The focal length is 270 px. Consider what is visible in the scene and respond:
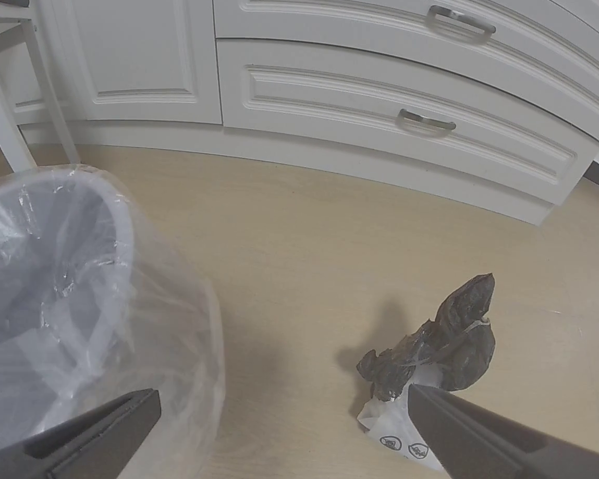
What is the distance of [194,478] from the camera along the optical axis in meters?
0.212

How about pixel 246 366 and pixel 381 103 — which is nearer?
pixel 246 366

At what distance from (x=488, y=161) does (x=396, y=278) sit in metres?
0.327

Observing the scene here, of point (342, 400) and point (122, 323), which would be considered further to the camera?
point (342, 400)

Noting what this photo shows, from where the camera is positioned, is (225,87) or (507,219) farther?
(507,219)

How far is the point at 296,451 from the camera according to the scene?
247mm

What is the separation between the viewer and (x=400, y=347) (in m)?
0.256

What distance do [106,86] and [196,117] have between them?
0.245m

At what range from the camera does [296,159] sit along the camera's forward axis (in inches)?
23.20

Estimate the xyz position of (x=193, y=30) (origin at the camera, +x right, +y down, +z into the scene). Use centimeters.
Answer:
(-18.5, -38.4, 40.0)

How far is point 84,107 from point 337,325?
0.776 metres

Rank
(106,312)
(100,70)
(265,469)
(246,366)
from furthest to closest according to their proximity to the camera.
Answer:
1. (100,70)
2. (246,366)
3. (265,469)
4. (106,312)

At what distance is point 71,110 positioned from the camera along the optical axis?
0.539 metres

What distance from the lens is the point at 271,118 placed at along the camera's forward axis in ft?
1.704

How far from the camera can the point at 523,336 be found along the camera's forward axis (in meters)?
0.365

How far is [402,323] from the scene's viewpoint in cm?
36.8

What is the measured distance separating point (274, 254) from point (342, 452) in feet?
0.970

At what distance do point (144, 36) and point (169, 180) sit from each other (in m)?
0.305

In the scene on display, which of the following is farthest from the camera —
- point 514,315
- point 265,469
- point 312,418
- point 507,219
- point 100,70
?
point 507,219

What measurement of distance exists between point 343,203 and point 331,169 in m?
0.101

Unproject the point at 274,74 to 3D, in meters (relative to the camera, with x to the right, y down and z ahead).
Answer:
(-0.041, -0.302, 0.453)

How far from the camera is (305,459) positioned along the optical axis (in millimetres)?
242

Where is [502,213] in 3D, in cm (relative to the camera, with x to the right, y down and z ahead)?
(49.4, -6.7, 57.6)
